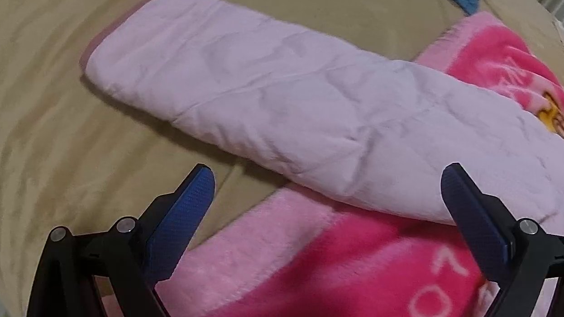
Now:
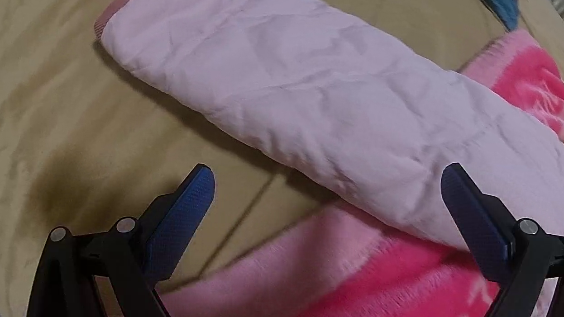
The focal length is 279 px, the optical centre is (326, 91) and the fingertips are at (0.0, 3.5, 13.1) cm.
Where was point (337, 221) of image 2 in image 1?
[290, 200]
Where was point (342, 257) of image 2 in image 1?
[296, 231]
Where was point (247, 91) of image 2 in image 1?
[200, 98]
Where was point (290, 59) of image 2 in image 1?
[235, 68]
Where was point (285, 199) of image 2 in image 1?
[244, 186]
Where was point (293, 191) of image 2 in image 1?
[251, 178]
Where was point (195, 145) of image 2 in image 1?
[169, 150]
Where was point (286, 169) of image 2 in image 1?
[242, 160]
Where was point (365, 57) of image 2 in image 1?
[305, 58]
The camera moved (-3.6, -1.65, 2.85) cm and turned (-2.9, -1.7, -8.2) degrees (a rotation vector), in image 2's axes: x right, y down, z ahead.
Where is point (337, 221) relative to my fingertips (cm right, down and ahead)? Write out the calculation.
Same point in image 1: (290, 200)
Lens distortion: too large to triangulate
Estimated depth ≈ 15.5 cm
Right of the camera ≈ 0.7 cm
Down from the camera ≈ 7.9 cm
From the fingertips = (right, down, depth) − fingertips = (0.7, 7.9, 15.5) − (0.0, 3.5, 13.1) = (0.7, 4.4, 2.4) cm
Would the fingertips close on that exact spot? no
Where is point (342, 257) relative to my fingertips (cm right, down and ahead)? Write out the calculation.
Same point in image 1: (296, 231)
Lens distortion: too large to triangulate
Estimated depth ≈ 14.1 cm
Right of the camera ≈ 0.9 cm
Down from the camera ≈ 9.6 cm
From the fingertips = (right, down, depth) − fingertips = (0.9, 9.6, 14.1) − (0.0, 3.5, 13.1) = (0.9, 6.1, 1.0) cm
Would the fingertips close on that exact spot? no
